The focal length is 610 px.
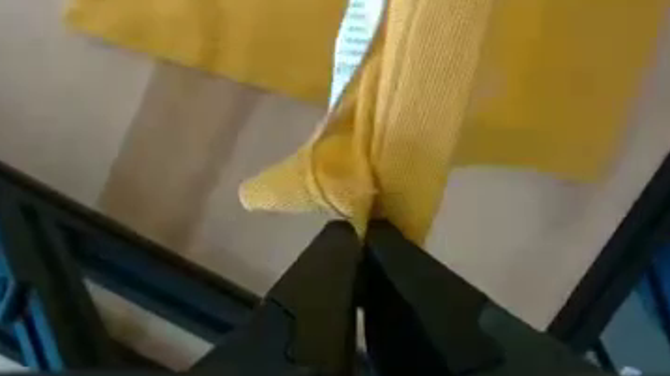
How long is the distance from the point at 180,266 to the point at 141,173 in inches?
1.83

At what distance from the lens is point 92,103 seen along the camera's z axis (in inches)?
10.44

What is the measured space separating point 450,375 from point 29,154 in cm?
26.7

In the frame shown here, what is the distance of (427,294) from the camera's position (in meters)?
0.078

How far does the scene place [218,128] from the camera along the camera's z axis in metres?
0.265

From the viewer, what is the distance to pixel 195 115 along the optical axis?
0.864 ft

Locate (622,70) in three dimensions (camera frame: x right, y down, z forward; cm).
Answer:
(11.3, -4.7, 24.1)

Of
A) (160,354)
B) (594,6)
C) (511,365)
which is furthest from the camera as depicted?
(160,354)

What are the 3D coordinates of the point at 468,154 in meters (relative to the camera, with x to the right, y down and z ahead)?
(0.056, -0.015, 0.258)

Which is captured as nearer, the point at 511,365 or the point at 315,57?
the point at 511,365

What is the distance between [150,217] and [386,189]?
0.199 meters

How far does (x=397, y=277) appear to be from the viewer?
8.3cm

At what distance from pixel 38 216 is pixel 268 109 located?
4.19 inches

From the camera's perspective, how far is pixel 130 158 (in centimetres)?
27.3

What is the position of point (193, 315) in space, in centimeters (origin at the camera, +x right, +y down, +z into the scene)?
(-6.4, 5.7, 27.6)

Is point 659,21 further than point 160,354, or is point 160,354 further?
point 160,354

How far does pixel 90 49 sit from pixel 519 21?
18.0 centimetres

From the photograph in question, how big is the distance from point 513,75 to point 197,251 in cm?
16.2

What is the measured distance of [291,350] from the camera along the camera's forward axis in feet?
0.207

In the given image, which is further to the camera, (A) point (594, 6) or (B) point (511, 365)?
(A) point (594, 6)

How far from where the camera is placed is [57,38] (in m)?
0.255

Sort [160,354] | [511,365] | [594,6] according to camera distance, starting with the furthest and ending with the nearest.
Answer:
[160,354] > [594,6] > [511,365]

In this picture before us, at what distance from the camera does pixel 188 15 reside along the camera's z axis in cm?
24.5
